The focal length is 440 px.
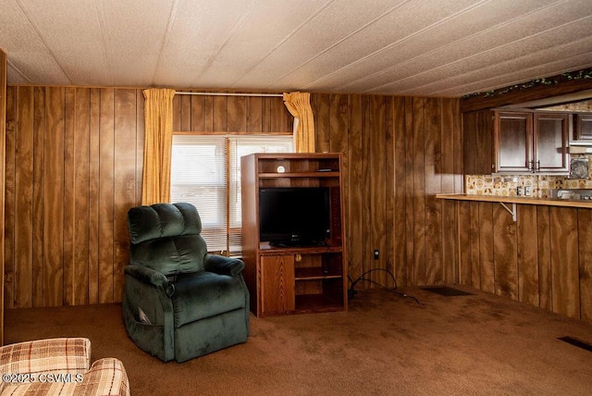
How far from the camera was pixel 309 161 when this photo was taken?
4875mm

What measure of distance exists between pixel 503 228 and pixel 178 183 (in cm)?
358

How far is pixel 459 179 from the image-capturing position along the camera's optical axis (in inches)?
220

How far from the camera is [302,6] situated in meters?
2.60

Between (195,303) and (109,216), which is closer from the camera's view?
(195,303)

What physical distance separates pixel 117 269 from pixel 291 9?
335 cm

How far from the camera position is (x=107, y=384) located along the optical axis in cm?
169

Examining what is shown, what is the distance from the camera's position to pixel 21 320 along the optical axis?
4066 mm

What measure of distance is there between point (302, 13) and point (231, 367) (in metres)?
2.36

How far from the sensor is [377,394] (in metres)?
2.59

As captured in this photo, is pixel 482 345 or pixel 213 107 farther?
pixel 213 107

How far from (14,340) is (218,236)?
207cm

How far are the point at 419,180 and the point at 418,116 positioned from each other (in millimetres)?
797

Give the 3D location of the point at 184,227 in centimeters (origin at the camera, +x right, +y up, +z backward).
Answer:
(-101, -27, -400)

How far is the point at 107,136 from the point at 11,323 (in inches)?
78.6

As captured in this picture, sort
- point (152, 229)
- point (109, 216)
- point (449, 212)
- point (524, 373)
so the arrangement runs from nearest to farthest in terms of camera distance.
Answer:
point (524, 373) → point (152, 229) → point (109, 216) → point (449, 212)

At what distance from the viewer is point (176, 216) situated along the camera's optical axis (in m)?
3.96

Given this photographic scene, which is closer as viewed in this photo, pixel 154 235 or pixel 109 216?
pixel 154 235

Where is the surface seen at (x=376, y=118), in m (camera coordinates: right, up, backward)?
(0.96, 0.95, -5.29)

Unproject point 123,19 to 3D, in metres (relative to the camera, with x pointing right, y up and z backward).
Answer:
(-1.10, 1.13, -2.80)

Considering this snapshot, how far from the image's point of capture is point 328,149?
5137 mm

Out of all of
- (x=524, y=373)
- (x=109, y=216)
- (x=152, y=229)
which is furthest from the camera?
(x=109, y=216)

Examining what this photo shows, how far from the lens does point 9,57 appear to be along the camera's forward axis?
3.58m
